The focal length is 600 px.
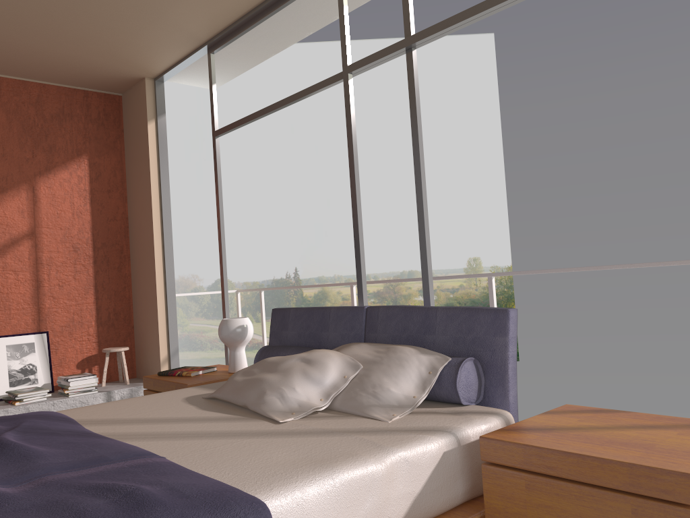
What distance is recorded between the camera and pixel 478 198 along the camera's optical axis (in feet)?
75.2

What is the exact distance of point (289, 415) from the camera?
2.32 meters

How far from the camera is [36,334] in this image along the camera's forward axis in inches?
213

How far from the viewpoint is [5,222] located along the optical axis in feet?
17.5

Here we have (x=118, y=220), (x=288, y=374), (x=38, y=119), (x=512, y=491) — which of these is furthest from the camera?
(x=118, y=220)

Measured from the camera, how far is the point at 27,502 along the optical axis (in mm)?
1458

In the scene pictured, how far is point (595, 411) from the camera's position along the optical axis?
2.14 metres

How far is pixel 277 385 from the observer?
2491 millimetres

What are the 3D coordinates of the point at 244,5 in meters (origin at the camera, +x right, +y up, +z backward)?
(-0.74, 1.86, -4.37)

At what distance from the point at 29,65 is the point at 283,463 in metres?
4.89

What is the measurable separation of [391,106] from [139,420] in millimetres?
21635

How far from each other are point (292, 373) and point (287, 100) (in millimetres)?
2353

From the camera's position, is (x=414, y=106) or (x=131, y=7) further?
(x=131, y=7)

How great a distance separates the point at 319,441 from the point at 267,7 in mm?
3459

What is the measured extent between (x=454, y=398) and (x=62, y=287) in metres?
4.49

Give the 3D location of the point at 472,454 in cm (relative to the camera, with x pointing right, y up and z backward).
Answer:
(43, -67, -203)

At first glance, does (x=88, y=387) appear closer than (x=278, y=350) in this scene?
No

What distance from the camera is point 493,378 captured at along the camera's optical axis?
7.92ft

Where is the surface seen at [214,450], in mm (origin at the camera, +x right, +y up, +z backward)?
(-424, -621, -1944)

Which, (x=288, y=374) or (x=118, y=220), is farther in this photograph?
(x=118, y=220)

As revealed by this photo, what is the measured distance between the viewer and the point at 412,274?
22706 millimetres

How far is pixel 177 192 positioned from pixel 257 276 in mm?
4351

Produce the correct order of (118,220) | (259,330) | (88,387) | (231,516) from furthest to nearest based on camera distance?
(259,330) → (118,220) → (88,387) → (231,516)
